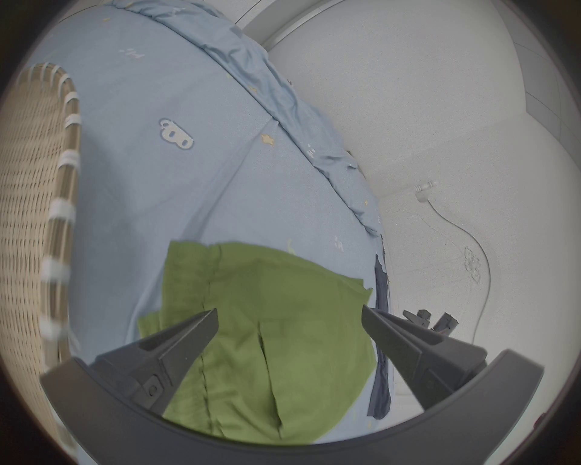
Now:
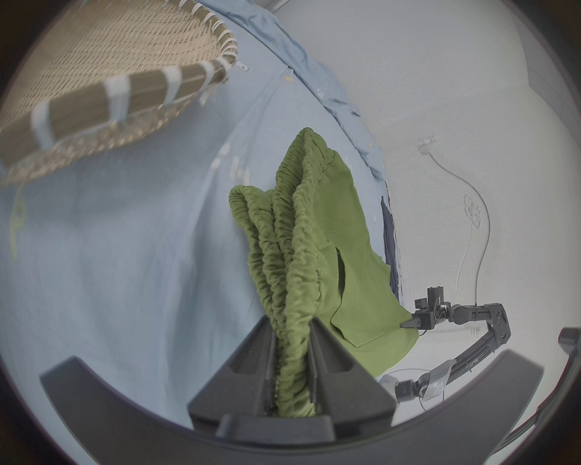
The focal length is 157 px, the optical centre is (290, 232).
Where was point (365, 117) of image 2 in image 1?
[362, 161]
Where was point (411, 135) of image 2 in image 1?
[409, 180]
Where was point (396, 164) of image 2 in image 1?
[392, 213]
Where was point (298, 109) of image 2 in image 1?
[271, 193]
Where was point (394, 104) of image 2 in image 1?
[392, 147]
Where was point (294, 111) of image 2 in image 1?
[262, 202]
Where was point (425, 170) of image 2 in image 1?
[424, 220]
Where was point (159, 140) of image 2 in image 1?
moved
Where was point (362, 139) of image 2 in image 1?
[358, 198]
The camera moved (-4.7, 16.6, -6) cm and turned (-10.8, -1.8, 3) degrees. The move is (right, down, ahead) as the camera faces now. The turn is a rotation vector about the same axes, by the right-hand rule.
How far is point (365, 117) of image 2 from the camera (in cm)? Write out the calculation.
Same point in image 1: (362, 161)
Lens distortion: too large to triangulate
Estimated depth ≈ 132.3 cm
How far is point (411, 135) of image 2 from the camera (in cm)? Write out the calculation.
Same point in image 1: (409, 180)
Lens distortion: too large to triangulate
Estimated depth ≈ 108.0 cm
